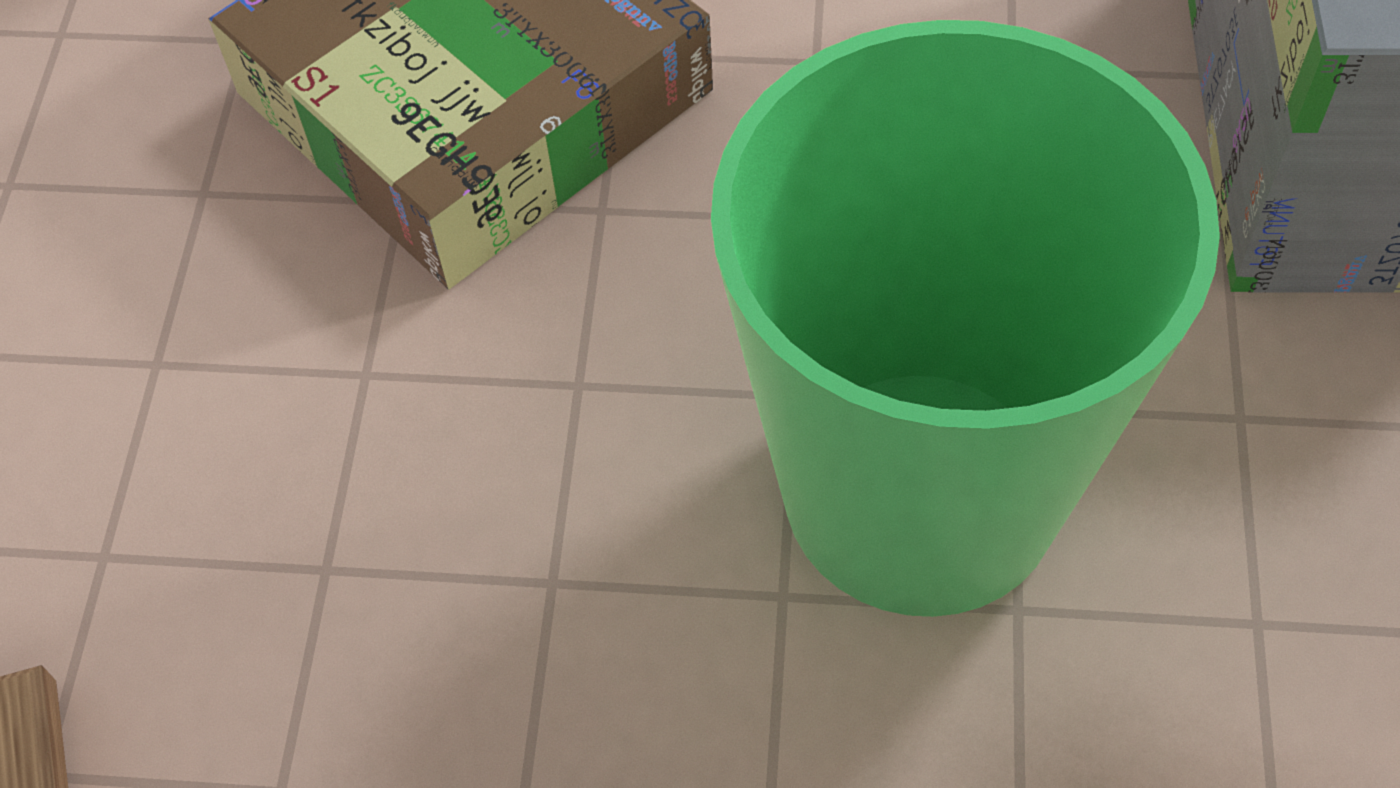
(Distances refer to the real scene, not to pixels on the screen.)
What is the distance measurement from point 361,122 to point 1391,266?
21.9cm

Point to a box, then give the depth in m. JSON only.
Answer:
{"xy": [465, 103], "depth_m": 0.386}

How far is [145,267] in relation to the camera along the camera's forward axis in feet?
1.315

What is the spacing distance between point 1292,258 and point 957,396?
2.99 inches

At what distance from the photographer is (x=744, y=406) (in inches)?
14.83

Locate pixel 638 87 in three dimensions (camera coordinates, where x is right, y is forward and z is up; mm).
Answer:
(-14, 396, 68)

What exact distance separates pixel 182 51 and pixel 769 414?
207 mm

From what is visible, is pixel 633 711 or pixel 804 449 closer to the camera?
pixel 804 449

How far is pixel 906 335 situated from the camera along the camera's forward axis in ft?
1.193

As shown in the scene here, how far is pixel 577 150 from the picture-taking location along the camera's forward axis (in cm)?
39.5

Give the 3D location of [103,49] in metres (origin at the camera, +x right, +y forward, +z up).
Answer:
(-0.144, 0.434, 0.083)

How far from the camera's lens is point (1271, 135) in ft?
1.161

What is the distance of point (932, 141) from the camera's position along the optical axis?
1.055ft

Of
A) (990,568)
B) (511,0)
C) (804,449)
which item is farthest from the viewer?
(511,0)

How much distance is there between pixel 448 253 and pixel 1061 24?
157mm

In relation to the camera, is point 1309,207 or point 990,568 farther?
point 1309,207

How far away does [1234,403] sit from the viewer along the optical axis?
0.373 metres

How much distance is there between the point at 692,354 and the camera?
38.4 cm
